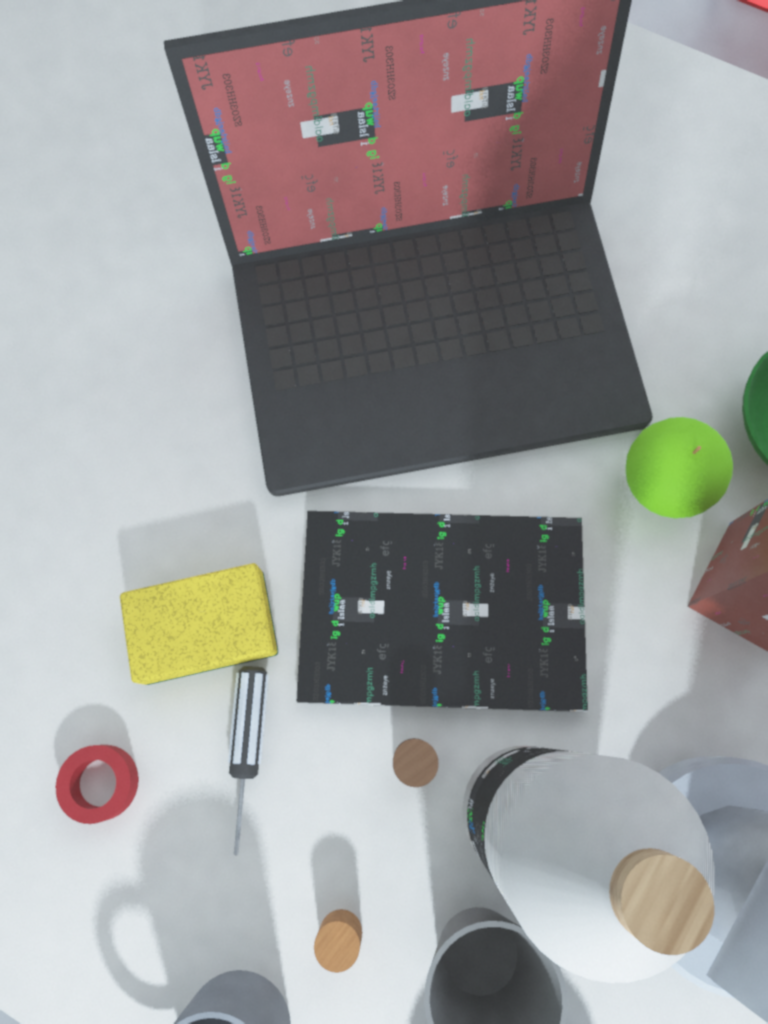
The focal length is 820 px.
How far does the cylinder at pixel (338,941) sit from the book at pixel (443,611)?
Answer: 22.4cm.
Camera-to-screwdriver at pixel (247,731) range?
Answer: 56.2cm.
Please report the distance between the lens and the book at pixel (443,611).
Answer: 58.9cm.
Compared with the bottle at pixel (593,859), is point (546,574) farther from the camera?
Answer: Yes.
